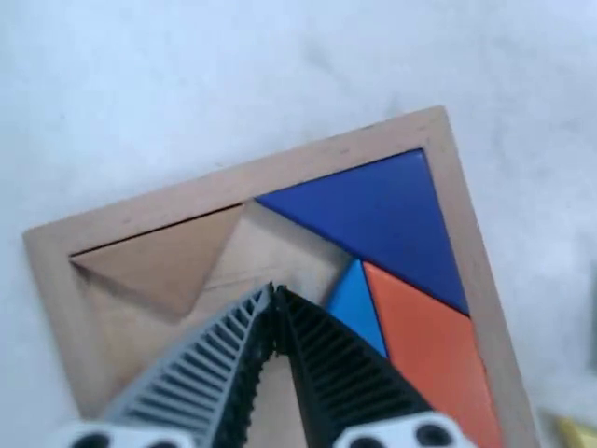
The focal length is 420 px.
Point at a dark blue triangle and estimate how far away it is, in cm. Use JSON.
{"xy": [376, 209], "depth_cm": 11.6}
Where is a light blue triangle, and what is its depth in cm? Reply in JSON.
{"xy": [351, 305], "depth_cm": 11.6}
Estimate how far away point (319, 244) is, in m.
0.123
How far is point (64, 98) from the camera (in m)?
0.120
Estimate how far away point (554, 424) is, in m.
0.131
